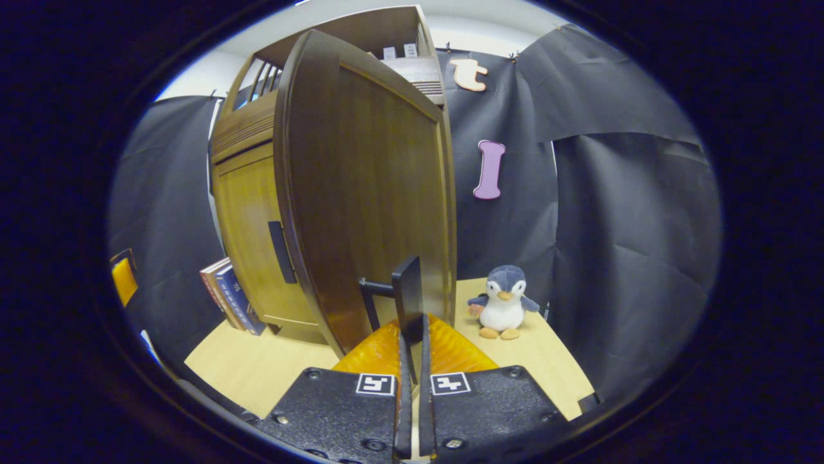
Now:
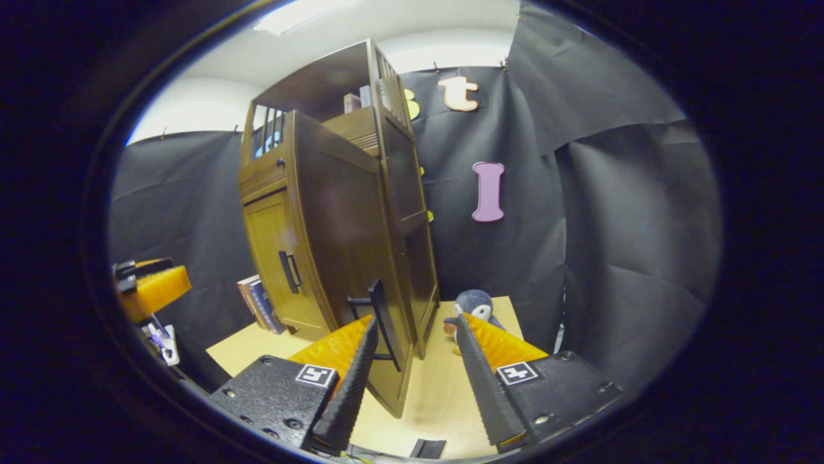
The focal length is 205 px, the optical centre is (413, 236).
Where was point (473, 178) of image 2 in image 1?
[476, 155]
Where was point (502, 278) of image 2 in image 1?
[493, 256]
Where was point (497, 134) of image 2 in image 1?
[502, 117]
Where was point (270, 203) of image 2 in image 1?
[257, 157]
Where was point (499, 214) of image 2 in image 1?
[497, 193]
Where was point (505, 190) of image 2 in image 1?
[503, 170]
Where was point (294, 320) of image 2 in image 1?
[277, 317]
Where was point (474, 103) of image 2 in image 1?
[482, 85]
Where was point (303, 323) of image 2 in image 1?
[290, 320]
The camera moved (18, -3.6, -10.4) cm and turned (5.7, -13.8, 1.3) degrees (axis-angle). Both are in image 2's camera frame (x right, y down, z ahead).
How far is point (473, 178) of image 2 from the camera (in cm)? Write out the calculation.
Same point in image 1: (476, 155)
Lens distortion: too large to triangulate
Estimated depth ~ 84.8 cm
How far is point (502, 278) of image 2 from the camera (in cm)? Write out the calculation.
Same point in image 1: (493, 256)
Lens distortion: too large to triangulate
Estimated depth ~ 90.3 cm
